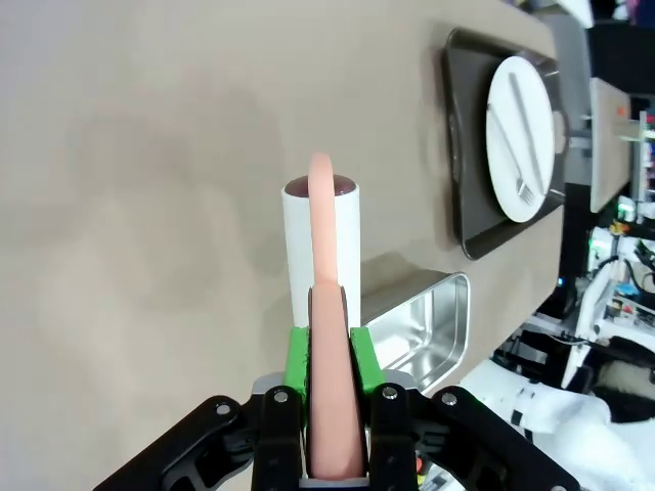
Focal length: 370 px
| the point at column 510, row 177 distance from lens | 19 in |
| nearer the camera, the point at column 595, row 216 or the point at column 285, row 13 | the point at column 285, row 13 |
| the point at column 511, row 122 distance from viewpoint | 19 in |
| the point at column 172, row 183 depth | 10 in |
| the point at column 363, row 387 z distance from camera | 4 in |
